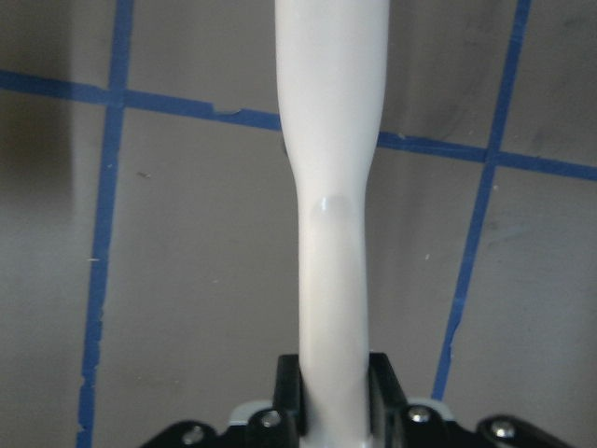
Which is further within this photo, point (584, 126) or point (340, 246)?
point (584, 126)

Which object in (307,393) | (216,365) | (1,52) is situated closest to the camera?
(307,393)

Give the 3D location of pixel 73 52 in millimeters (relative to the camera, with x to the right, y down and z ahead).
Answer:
(-125, -96, 239)

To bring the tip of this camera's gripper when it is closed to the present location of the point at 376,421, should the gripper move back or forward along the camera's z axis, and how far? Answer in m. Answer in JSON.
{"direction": "back", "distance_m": 0.020}

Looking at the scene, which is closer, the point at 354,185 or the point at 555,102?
the point at 354,185

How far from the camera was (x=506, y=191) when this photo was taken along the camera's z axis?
30.3 cm

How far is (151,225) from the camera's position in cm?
26.4

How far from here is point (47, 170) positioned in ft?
0.813

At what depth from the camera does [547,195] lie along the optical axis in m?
0.310

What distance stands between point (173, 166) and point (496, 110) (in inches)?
8.42

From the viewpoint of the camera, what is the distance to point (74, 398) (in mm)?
276

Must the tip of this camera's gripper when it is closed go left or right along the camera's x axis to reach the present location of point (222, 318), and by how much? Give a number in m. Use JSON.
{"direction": "left", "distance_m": 0.063}

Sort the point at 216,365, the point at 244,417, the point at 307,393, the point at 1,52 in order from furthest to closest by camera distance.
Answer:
the point at 216,365, the point at 1,52, the point at 307,393, the point at 244,417

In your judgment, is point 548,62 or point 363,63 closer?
point 363,63

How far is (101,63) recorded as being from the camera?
242 millimetres

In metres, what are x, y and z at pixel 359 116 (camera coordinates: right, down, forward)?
(0.022, -0.040, 0.158)

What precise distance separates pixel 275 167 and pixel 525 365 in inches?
9.75

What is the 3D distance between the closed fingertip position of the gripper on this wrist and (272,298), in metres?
0.131

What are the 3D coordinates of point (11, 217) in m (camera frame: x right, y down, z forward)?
(-0.166, -0.004, 0.249)

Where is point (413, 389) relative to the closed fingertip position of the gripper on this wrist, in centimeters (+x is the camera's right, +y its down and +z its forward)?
(7.2, 6.4, 16.1)

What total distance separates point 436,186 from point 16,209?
26.0 cm

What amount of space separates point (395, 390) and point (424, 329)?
194mm

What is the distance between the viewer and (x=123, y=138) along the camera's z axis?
0.252 metres

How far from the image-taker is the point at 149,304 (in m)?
0.273

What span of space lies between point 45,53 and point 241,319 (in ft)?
0.632

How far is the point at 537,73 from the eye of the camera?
0.291 m

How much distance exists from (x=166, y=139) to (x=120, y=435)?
197 mm
